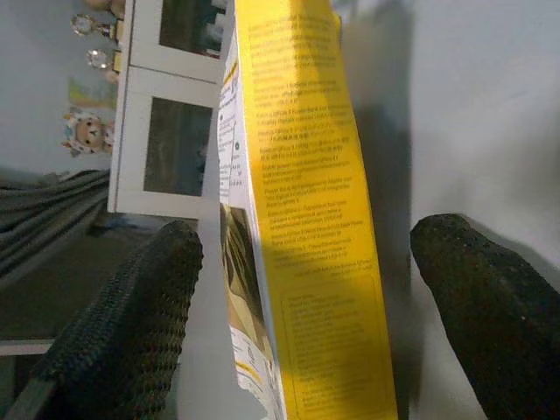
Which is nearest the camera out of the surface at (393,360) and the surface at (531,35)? The surface at (531,35) is in front.
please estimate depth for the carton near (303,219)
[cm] 9.8 centimetres, roughly.
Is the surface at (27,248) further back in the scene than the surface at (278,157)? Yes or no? yes
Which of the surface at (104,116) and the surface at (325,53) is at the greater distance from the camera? The surface at (104,116) sits farther back.
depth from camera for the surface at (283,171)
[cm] The surface at (283,171) sits about 9.7 centimetres away.
